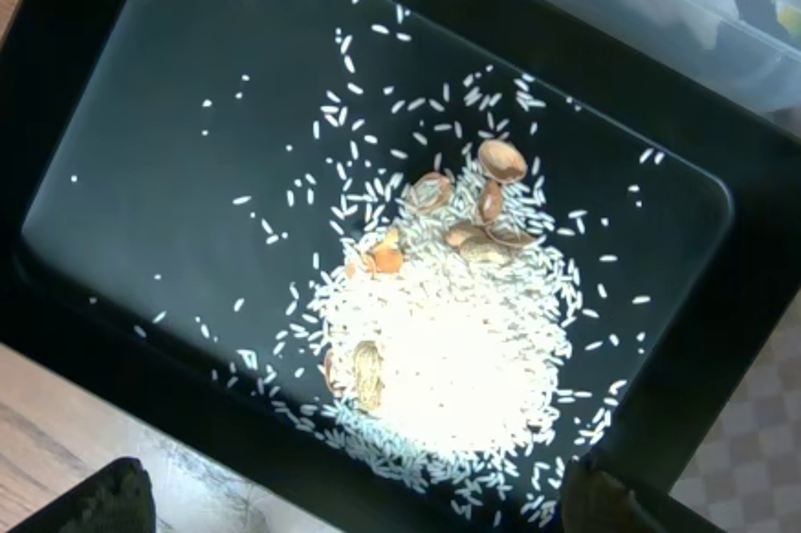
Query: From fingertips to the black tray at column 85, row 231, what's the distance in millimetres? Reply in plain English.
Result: Estimated at 192 mm.
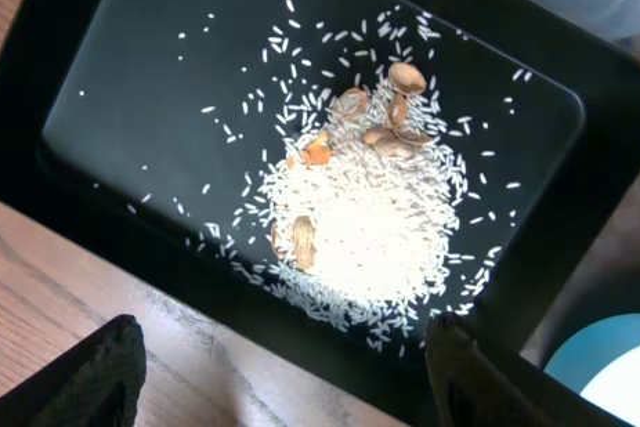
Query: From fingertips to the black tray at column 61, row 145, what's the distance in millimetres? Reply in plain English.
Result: Estimated at 200 mm.
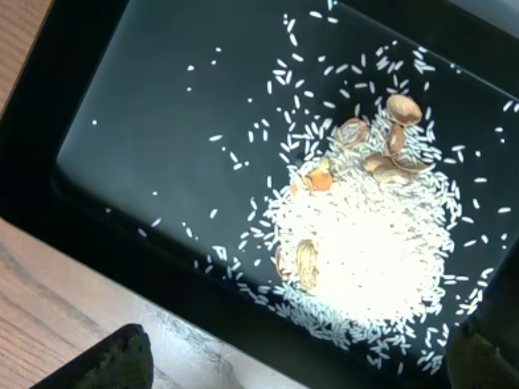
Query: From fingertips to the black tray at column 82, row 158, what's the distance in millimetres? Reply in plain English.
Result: Estimated at 200 mm.
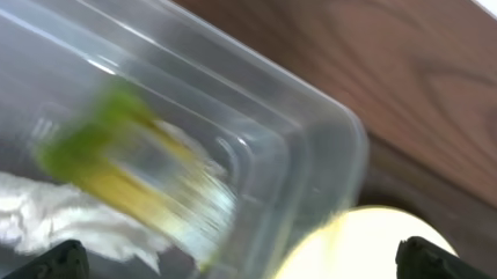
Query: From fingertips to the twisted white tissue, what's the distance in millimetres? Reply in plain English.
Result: Estimated at 134 mm.
